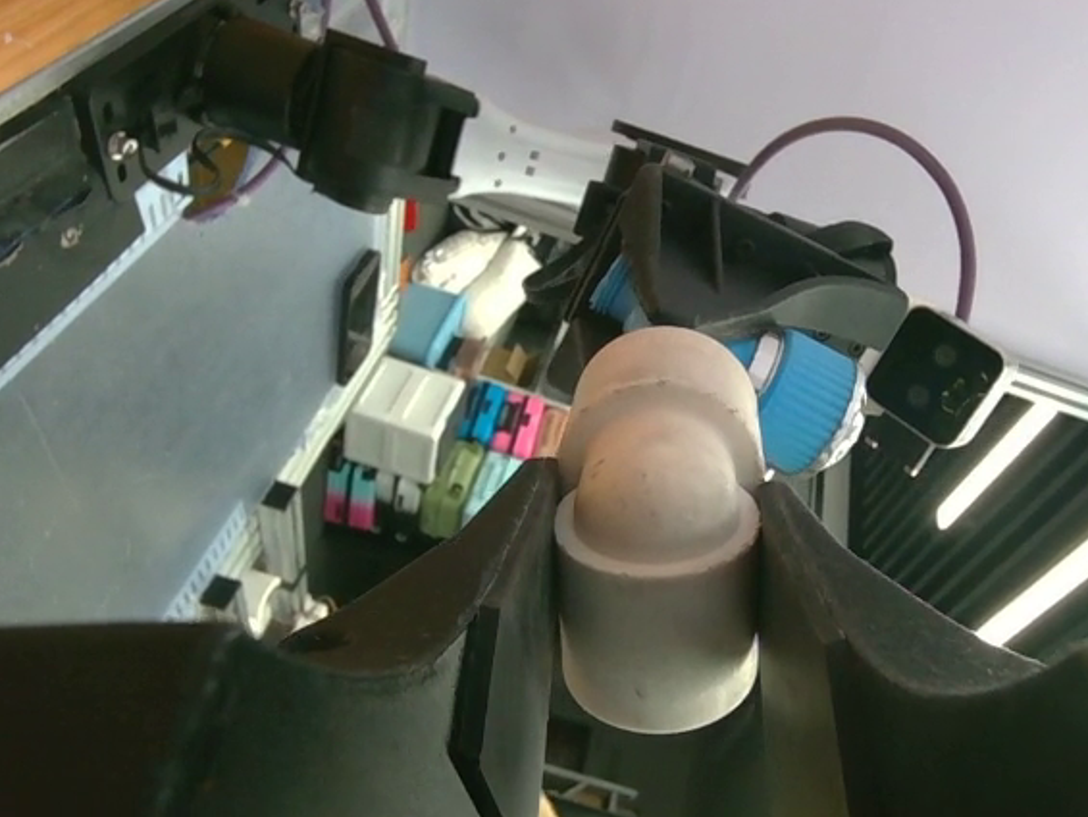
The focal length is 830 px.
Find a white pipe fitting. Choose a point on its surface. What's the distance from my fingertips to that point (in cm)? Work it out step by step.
Where the fingertips would meet: at (657, 472), depth ≈ 14.9 cm
White pipe fitting: at (661, 461), depth ≈ 12.5 cm
Forward = object depth − fingertip depth = 12.5 − 14.9 = -2.4 cm
Right of the fingertips ≈ 0.1 cm
Down from the fingertips ≈ -0.5 cm
Total distance = √(forward² + right² + down²) = √((-2.4)² + 0.1² + (-0.5)²) = 2.5 cm
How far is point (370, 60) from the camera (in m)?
0.431
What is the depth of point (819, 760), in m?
0.074
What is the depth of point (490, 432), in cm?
425.5
